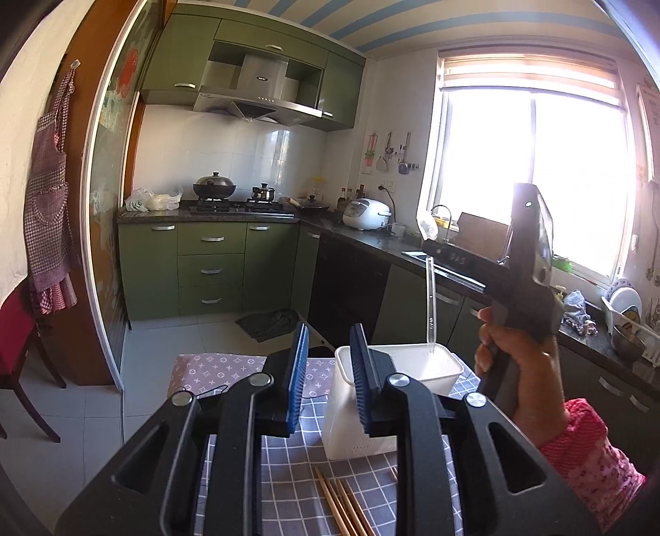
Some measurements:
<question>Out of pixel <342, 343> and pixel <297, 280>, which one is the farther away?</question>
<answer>Looks like pixel <297, 280>.</answer>
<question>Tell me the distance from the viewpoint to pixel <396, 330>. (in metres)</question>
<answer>Maybe 1.16 m.</answer>
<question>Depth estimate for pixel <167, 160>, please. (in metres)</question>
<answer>Close to 1.56 m.</answer>
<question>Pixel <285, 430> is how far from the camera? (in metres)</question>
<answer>I'd say 0.07 m.</answer>
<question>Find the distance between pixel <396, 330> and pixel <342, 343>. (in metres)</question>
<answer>Somewhere around 0.47 m.</answer>
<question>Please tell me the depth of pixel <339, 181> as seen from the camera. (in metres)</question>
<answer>Maybe 2.15 m.</answer>
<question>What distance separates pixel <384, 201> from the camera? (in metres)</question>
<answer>Maybe 1.88 m.</answer>
